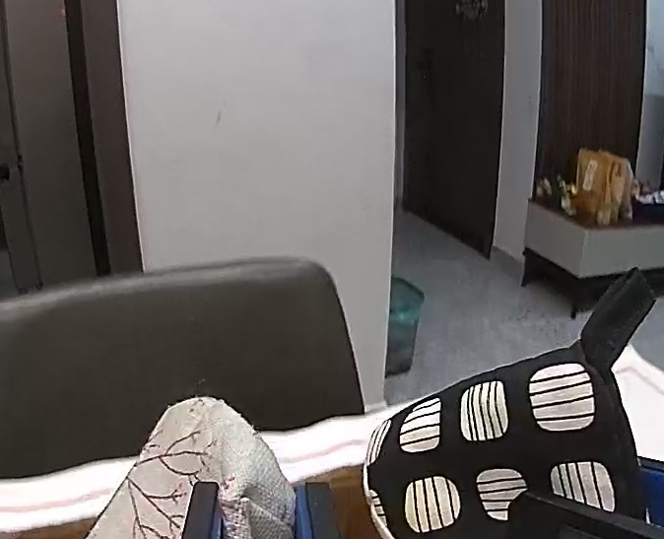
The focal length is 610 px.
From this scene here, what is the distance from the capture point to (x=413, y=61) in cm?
339.2

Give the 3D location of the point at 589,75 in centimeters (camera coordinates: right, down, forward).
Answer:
(115.3, -88.1, 243.4)

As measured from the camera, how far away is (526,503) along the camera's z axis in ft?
0.458

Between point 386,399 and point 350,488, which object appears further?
point 386,399

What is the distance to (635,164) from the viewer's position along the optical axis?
2.716 metres

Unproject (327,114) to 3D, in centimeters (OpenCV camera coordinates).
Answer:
(-0.5, -33.7, 129.3)

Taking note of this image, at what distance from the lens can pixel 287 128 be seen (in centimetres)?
127.2

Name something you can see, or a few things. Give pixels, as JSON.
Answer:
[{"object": "beige mitt", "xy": [206, 466]}]

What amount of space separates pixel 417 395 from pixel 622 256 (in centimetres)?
115.8

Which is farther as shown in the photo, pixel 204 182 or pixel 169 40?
pixel 204 182

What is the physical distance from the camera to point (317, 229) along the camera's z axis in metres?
1.381

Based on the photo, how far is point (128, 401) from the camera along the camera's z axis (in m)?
0.522

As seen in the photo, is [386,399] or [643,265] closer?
[386,399]

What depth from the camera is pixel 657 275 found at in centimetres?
246.1

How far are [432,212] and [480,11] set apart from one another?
1185 mm

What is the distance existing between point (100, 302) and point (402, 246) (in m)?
2.617

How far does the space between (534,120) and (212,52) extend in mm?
1747

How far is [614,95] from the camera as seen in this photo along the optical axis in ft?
8.256
